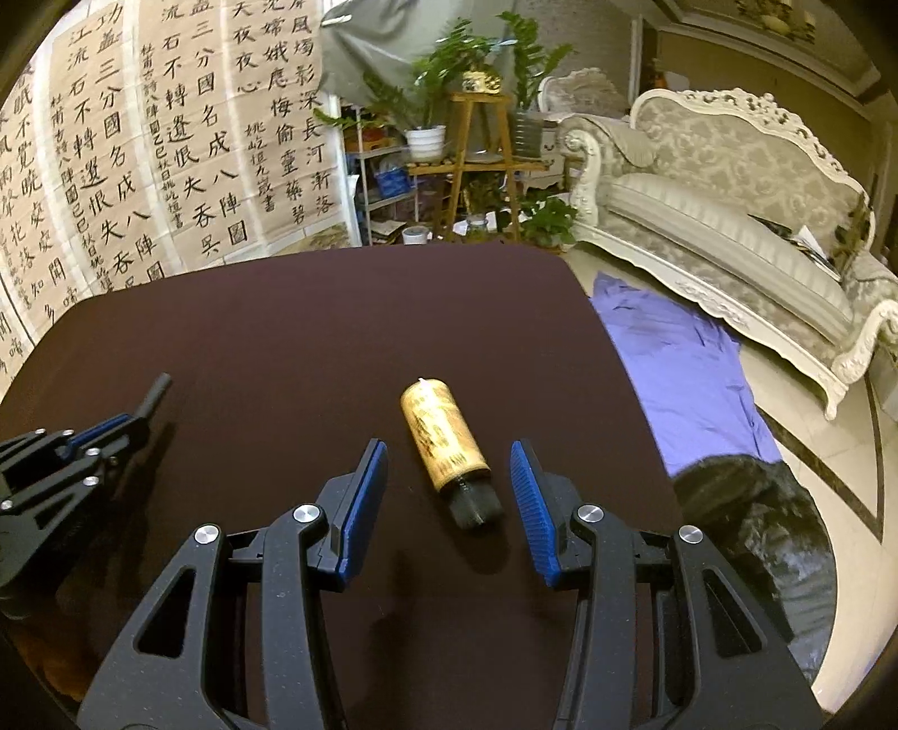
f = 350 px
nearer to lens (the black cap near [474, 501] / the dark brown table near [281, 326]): the black cap
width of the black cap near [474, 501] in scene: 1.9 centimeters
